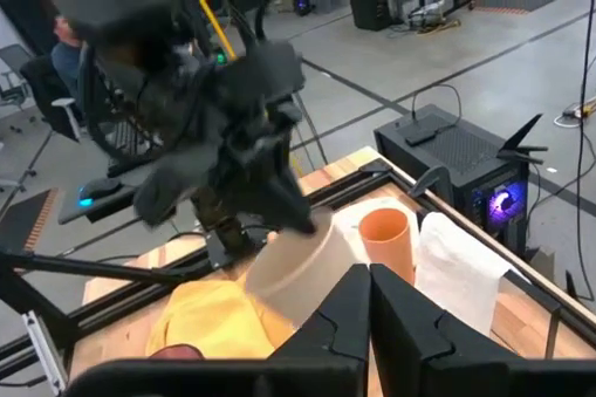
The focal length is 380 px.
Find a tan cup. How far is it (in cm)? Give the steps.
Pixel: (384, 224)
Opposite edges: (365, 249), (409, 245)
Size in the image = sqrt((409 - 365)^2 + (249 - 245)^2) = 44 px
Real size ≈ 6.6 cm
Distance = focal length * real size / size in the image = 380 * 6.6 / 44 = 57.0 cm
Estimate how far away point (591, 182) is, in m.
1.913
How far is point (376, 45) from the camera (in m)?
4.704
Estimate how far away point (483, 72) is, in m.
3.281
